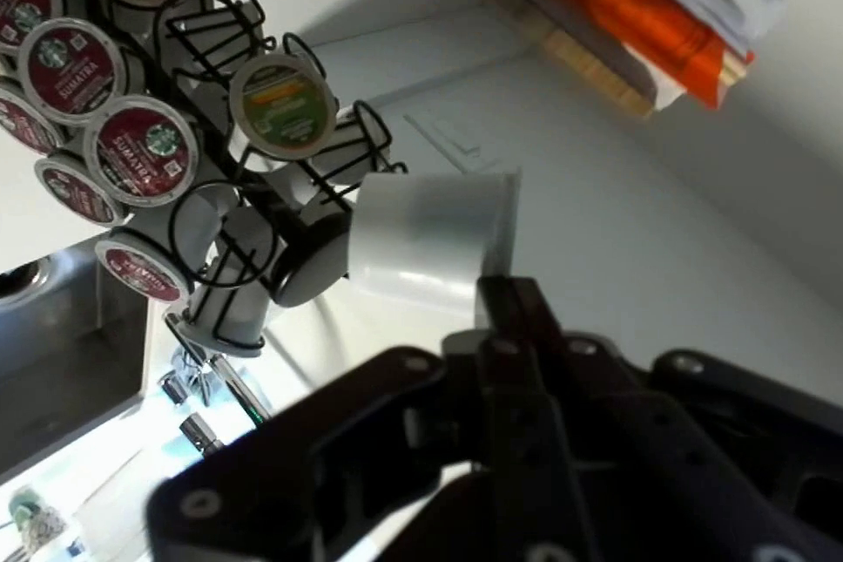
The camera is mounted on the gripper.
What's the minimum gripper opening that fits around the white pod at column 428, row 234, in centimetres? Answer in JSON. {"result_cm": 4.7}
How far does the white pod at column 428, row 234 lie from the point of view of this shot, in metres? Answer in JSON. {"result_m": 0.175}
